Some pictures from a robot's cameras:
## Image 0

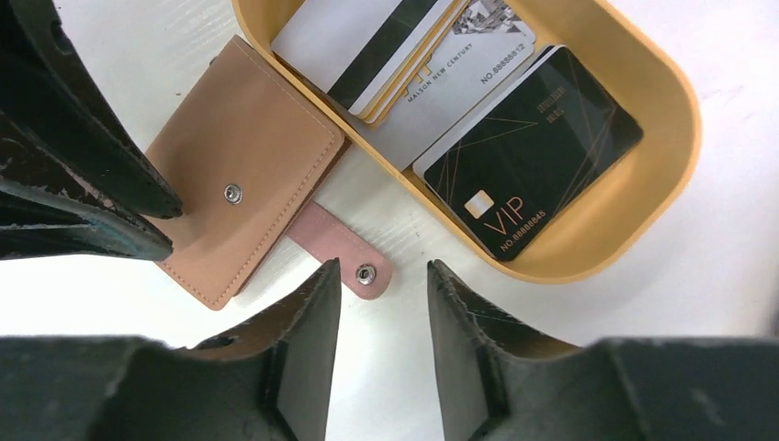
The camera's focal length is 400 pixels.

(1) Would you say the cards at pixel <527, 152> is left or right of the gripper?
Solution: right
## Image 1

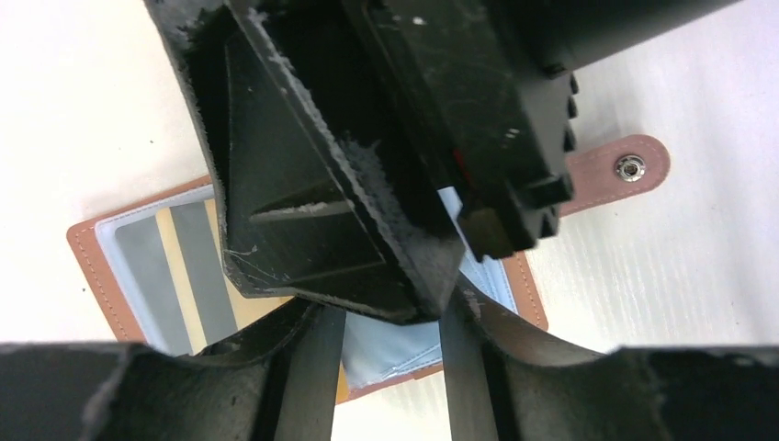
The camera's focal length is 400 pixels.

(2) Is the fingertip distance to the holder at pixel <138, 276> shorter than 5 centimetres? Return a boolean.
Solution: false
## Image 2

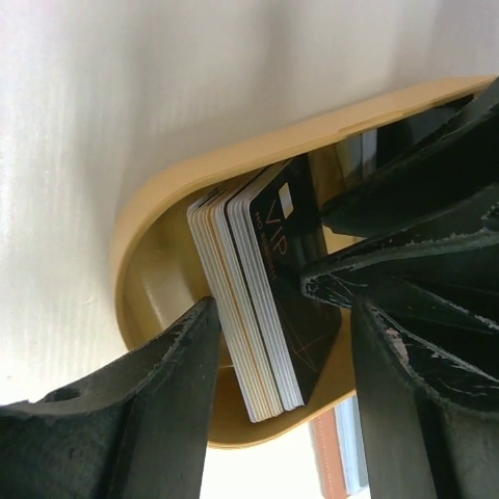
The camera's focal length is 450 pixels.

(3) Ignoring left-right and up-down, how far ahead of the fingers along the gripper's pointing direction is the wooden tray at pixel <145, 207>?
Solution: 1.5 centimetres
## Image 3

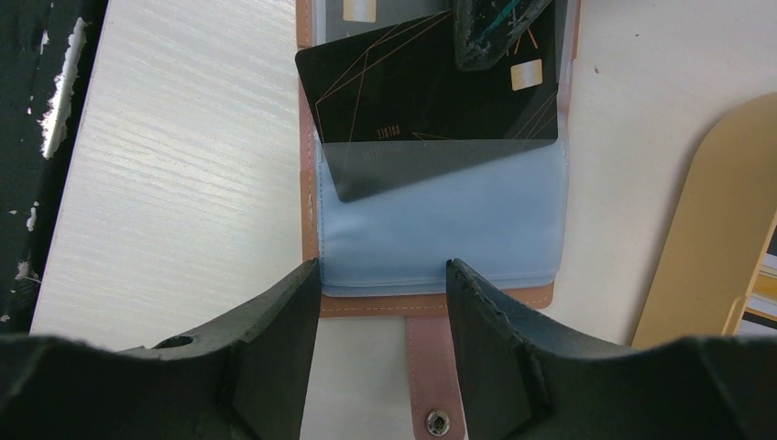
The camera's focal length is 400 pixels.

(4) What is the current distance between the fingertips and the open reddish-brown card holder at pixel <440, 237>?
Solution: 2.4 centimetres
